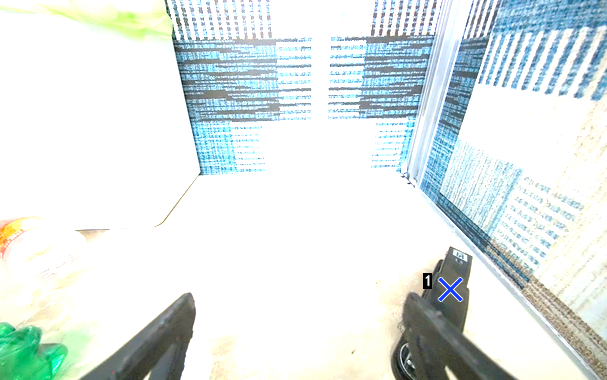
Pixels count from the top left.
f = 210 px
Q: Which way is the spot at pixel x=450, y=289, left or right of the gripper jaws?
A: right
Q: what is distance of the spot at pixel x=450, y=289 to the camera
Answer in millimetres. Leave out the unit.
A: 177
